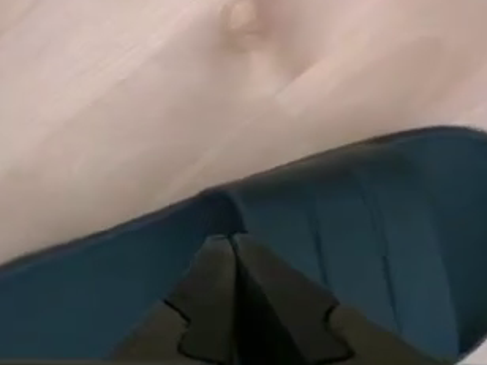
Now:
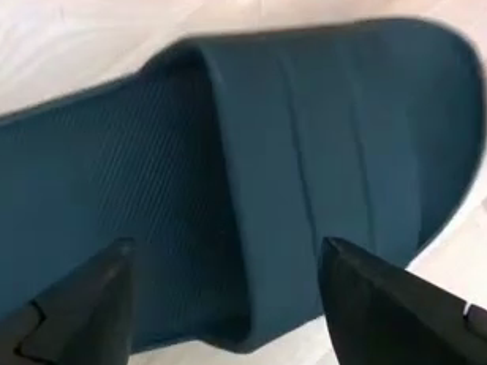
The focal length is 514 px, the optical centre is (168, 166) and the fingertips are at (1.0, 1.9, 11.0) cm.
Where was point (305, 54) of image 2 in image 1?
[328, 185]
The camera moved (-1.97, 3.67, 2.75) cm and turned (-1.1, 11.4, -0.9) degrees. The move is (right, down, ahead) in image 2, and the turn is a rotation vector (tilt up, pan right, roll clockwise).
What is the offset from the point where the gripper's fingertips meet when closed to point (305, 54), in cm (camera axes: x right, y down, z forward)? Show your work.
Match in image 1: (328, 185)
Lens distortion: small
Corrected for the turn = (328, 185) rotated by (1.1, -11.4, 0.9) degrees = (221, 176)
Disparity in y = 176 - 54 = 122 px
Pixels from centre = 176 - 166 = 10 px
Depth = (focal length * move down - pixels from centre * move ahead) / disparity = (514 * 3.67 - 10 * 2.75) / 122 = (1886.38 - 27.5) / 122 = 1858.88 / 122 = 15.2 cm
Right of the camera = (x - centre x) * depth / focal length = (305 - 168) * 15.2 / 514 = 4.1 cm
Down from the camera = (y - centre y) * depth / focal length = (54 - 166) * 15.2 / 514 = -3.3 cm
From the fingertips = (right, down, depth) - fingertips = (4.1, -3.3, 15.2) - (1.0, 1.9, 11.0) = (3.1, -5.2, 4.2) cm
Between the fingers? no
